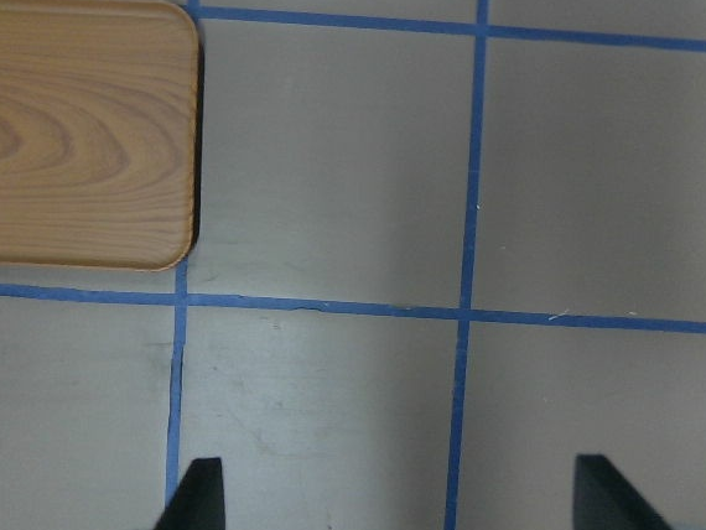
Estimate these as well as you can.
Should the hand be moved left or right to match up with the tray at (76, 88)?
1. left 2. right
1
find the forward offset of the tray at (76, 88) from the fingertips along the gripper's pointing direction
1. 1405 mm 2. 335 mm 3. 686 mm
2
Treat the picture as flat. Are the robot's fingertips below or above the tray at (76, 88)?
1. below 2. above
1
